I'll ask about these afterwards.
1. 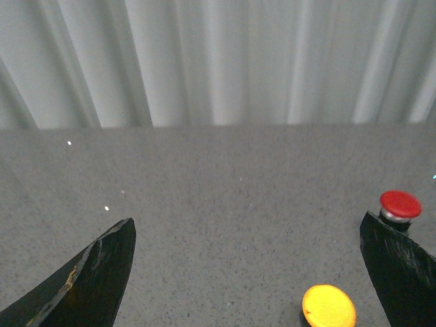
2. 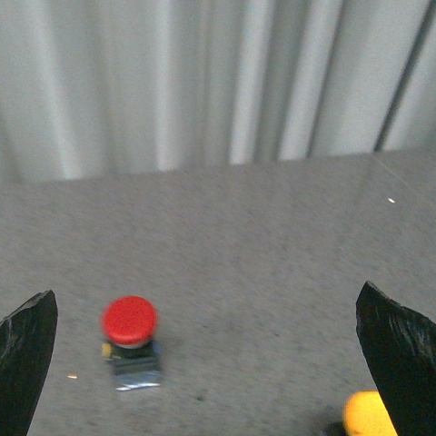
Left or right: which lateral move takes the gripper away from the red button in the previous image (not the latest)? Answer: Left.
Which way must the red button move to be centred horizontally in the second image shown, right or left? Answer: Right.
